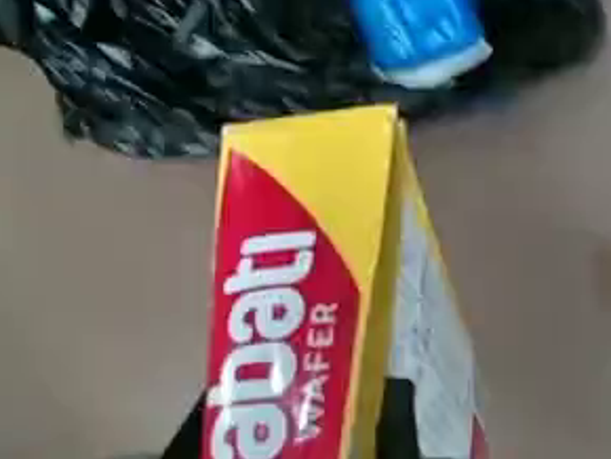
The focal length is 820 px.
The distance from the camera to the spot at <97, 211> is 59.5 centimetres.
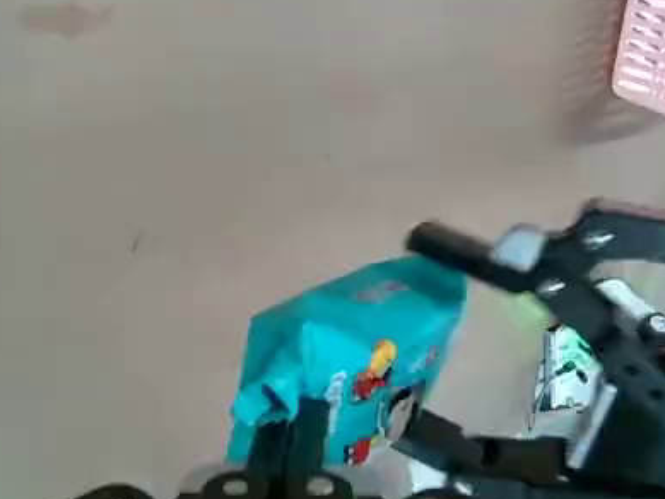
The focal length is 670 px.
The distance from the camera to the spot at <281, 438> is 13.3 centimetres.
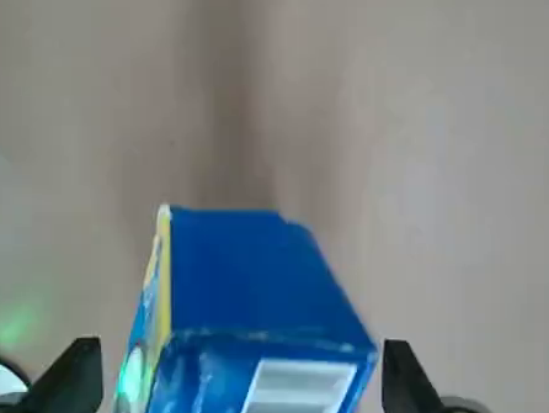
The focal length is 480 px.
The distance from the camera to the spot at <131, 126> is 50.3 centimetres.
